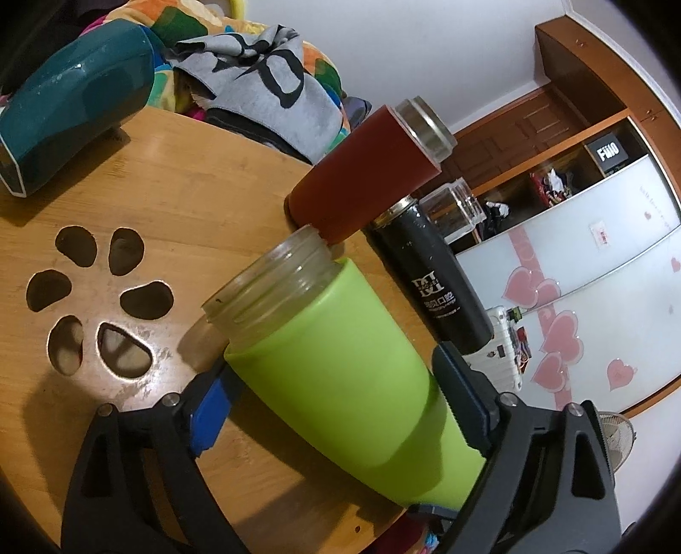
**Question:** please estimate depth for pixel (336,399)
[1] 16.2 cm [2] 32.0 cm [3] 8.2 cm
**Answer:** 3

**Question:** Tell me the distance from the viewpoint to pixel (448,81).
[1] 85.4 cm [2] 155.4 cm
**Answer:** 2

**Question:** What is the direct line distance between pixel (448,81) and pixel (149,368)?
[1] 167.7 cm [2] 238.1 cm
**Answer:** 2

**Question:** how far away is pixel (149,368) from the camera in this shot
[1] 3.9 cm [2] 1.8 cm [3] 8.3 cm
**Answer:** 3

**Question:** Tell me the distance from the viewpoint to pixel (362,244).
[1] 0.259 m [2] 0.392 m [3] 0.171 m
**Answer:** 1

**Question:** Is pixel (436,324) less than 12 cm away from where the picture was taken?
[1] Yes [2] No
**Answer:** 2

